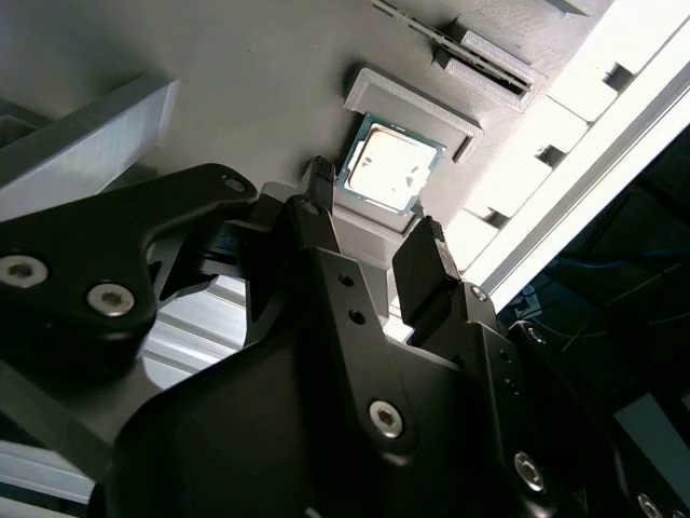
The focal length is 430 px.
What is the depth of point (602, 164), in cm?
20.3
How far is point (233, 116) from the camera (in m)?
0.190
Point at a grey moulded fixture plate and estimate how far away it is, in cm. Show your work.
Position in the image: (377, 94)
Endpoints: (352, 84), (475, 146)
Size in the image = sqrt((475 - 352)**2 + (146 - 84)**2) = 138 px
Real size ~ 5.8 cm
Distance = focal length * real size / size in the image = 430 * 5.8 / 138 = 18.1 cm
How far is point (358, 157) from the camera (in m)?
0.185
